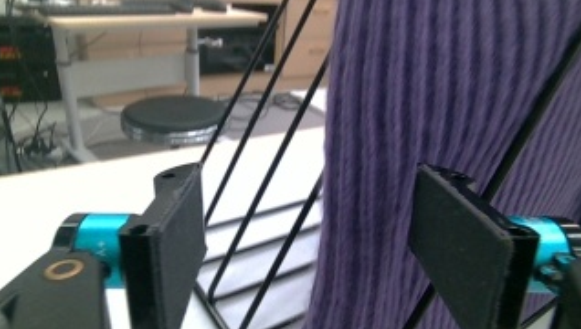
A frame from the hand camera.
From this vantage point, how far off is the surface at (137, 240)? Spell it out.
seven centimetres
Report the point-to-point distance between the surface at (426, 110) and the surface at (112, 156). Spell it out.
one hundred ninety centimetres
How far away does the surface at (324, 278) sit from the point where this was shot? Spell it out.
twelve centimetres
